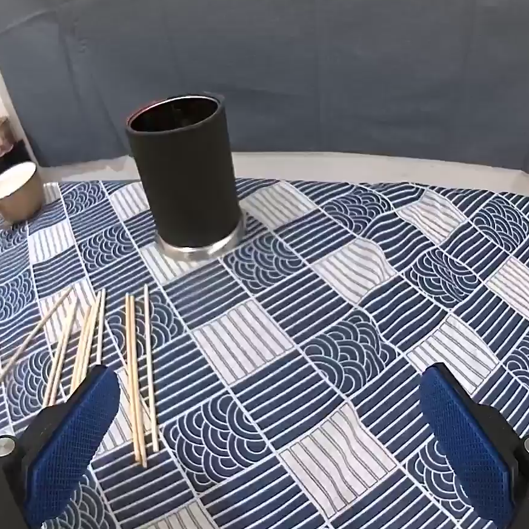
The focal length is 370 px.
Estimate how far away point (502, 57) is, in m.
0.371
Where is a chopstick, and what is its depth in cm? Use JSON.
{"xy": [61, 299], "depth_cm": 40.2}
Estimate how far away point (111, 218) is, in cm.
50.5
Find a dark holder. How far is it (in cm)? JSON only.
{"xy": [179, 138], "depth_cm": 32.9}
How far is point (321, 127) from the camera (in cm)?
52.1
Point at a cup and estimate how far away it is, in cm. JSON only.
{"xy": [14, 195], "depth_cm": 48.2}
